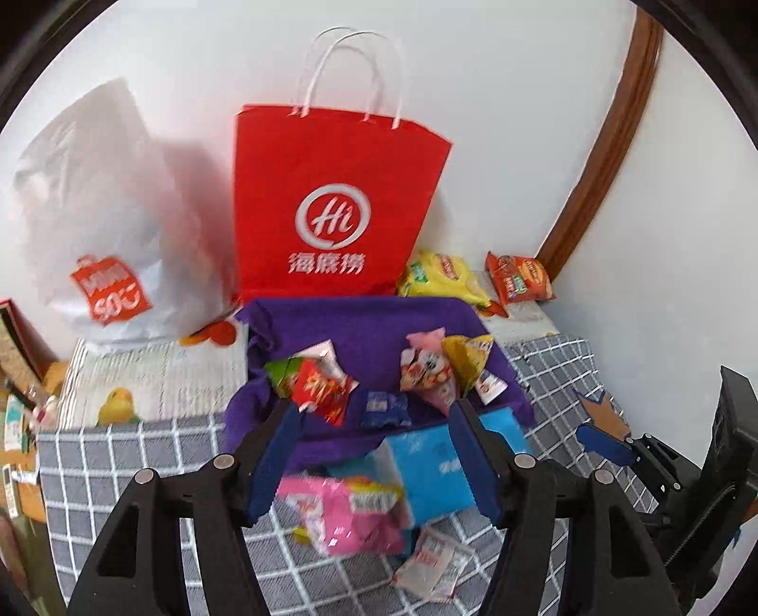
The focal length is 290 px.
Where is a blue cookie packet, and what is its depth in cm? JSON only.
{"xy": [385, 409], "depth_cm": 31.0}
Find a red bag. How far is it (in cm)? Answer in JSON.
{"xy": [332, 189], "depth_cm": 28.6}
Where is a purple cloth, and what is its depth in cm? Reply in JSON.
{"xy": [367, 330], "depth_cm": 40.7}
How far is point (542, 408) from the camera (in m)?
0.37
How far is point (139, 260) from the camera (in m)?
0.21
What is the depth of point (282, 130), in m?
0.22
